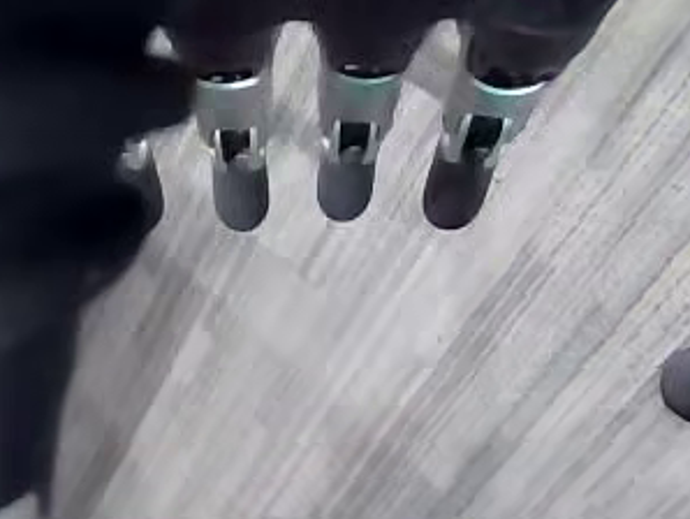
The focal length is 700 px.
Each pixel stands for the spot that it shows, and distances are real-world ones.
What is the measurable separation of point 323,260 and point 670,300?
0.976ft

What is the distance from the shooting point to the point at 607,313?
0.60 meters

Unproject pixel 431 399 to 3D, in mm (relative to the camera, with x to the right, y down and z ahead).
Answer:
(79, 130, 658)

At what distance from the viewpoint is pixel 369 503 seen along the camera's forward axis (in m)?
0.68

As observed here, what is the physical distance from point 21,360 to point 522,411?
60.6 centimetres

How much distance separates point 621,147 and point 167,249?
46.0cm

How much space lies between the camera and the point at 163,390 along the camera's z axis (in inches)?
31.21

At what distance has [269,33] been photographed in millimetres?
122

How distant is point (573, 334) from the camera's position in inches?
23.99

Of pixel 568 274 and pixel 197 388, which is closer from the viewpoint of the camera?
pixel 568 274

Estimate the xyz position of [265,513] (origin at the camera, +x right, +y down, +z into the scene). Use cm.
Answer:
(-8.5, 27.4, 73.1)

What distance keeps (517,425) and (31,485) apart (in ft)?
1.97

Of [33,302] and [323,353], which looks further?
[323,353]

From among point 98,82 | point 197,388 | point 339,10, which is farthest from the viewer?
point 197,388

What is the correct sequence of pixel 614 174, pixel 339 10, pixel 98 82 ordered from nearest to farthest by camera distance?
pixel 98 82, pixel 339 10, pixel 614 174

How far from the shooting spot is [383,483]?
2.212 ft

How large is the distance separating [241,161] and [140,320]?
0.69 m

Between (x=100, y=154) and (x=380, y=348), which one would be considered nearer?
(x=100, y=154)

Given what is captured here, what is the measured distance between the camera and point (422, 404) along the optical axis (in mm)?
661

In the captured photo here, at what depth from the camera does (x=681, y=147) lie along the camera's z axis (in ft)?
1.92

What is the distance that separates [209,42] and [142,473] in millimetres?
789

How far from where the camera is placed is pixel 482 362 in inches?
25.20

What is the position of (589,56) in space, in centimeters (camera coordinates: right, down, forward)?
(18.5, -15.4, 61.5)
